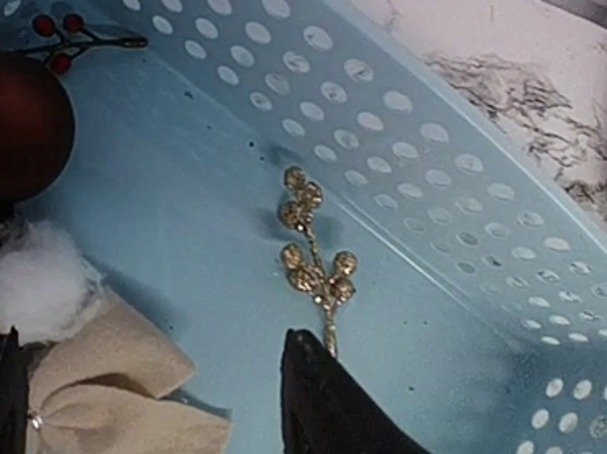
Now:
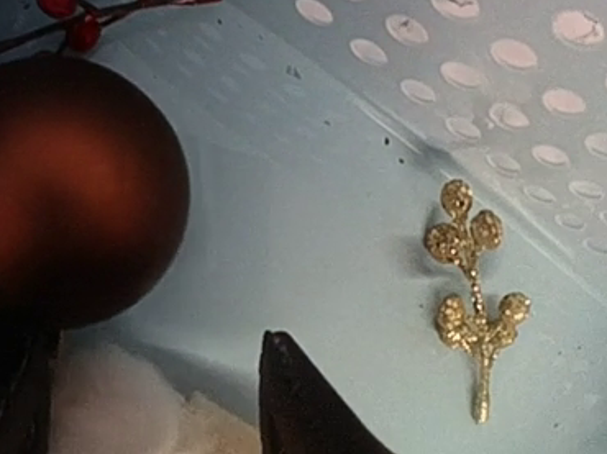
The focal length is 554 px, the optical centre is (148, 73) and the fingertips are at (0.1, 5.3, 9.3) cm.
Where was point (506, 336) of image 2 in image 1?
[345, 291]
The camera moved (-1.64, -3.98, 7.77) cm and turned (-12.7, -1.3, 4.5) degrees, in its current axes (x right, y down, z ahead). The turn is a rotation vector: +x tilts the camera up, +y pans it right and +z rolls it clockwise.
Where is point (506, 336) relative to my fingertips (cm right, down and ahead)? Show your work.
Same point in image 1: (345, 291)
Lens distortion: too large to triangulate
Depth ≈ 11.6 cm
Right of the camera ≈ 9.6 cm
Down from the camera ≈ 7.1 cm
Offset = (right, down, depth) - fingertips = (9.6, 7.1, 11.6) - (0.1, 5.3, 9.3) = (9.5, 1.8, 2.3) cm
Between the fingers? no
